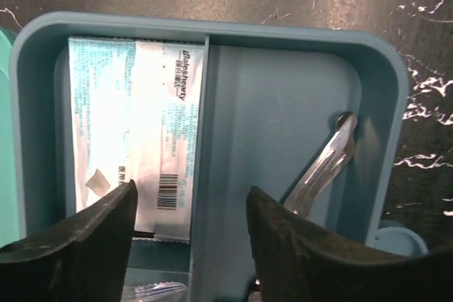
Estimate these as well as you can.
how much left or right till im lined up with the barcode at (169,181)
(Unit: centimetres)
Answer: Left by 1.0 centimetres.
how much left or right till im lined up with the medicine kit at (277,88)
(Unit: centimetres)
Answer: Right by 4.1 centimetres.
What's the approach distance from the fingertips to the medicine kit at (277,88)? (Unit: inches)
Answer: 1.5 inches.
